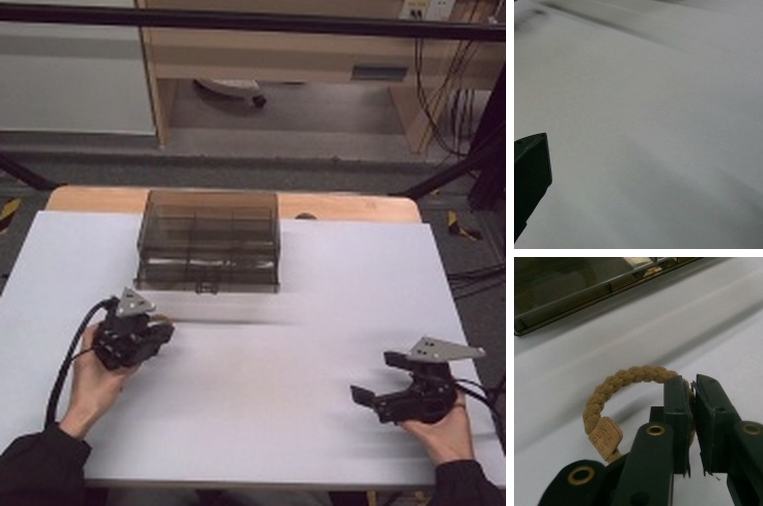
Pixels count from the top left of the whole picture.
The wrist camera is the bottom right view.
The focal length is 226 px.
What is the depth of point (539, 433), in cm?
13.7
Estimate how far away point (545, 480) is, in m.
0.125
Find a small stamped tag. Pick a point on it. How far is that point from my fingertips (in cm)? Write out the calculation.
Where the fingertips would meet: at (684, 396), depth: about 11.4 cm
Small stamped tag: at (605, 437), depth: about 9.1 cm
Forward = object depth - fingertip depth = 9.1 - 11.4 = -2.3 cm
Right of the fingertips: about -3.4 cm
Down from the fingertips: about 1.5 cm
Distance = sqrt(forward^2 + right^2 + down^2) = sqrt((-2.3)^2 + (-3.4)^2 + 1.5^2) = 4.4 cm
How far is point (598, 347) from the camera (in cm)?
17.0
